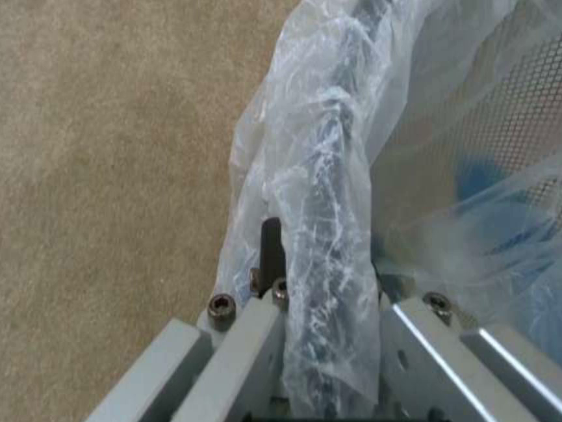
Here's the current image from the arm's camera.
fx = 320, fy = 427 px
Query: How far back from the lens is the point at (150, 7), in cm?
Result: Depth: 45.4cm.
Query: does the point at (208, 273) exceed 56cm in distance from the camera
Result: No
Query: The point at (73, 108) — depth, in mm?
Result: It's about 392mm away.
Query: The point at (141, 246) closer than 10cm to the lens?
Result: No
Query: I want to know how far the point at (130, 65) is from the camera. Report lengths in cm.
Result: Its depth is about 42.4cm.
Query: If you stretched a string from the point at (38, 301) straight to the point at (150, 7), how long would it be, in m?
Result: Around 0.326m, point to point.
